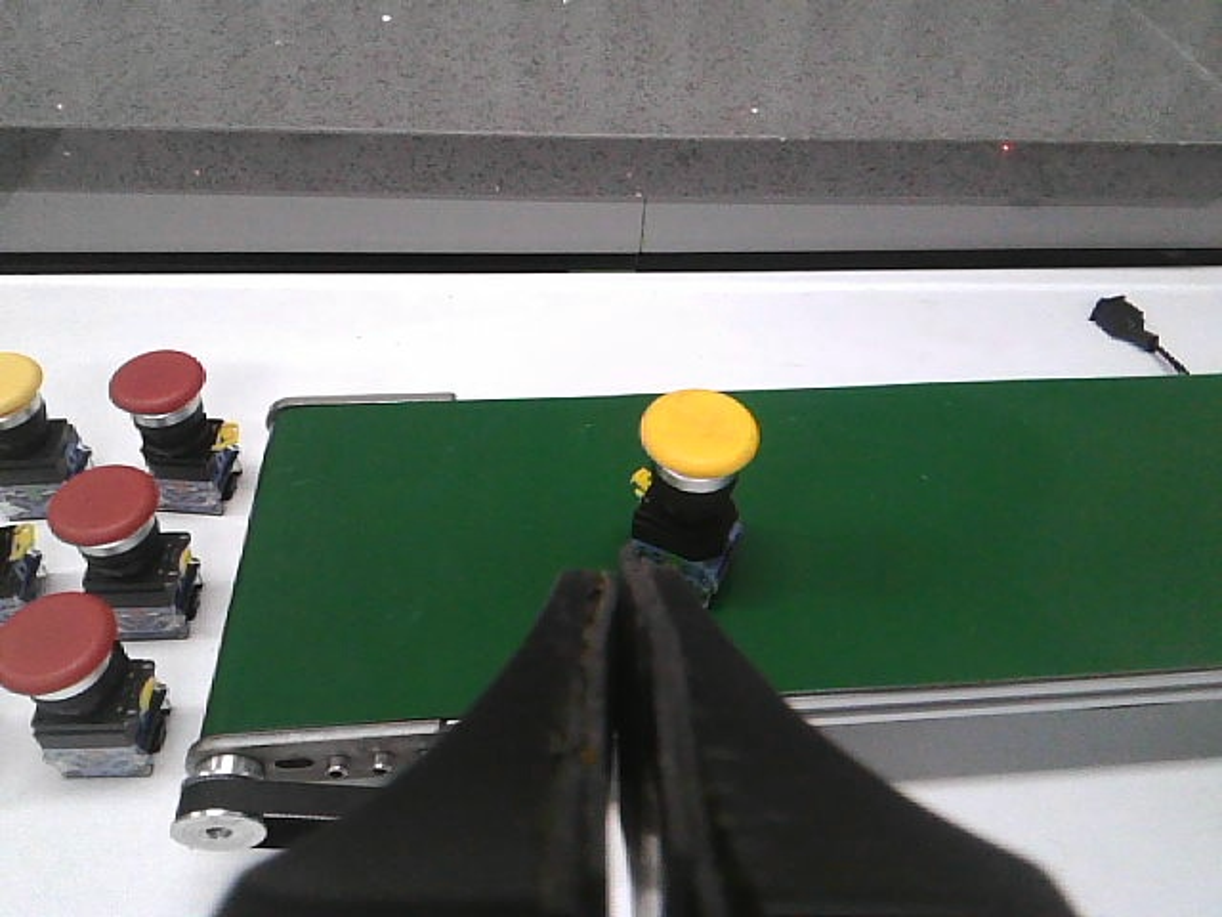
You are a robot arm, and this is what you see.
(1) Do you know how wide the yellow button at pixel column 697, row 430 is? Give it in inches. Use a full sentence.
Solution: A grasp on the yellow button at pixel column 697, row 430 requires a jaw opening of about 1.5 in.
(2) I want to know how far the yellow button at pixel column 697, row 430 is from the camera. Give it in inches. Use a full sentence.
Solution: Measured from the camera, the yellow button at pixel column 697, row 430 is 11.9 in away.
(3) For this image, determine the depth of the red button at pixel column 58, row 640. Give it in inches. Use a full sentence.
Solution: The red button at pixel column 58, row 640 sits 12.3 in from the camera.
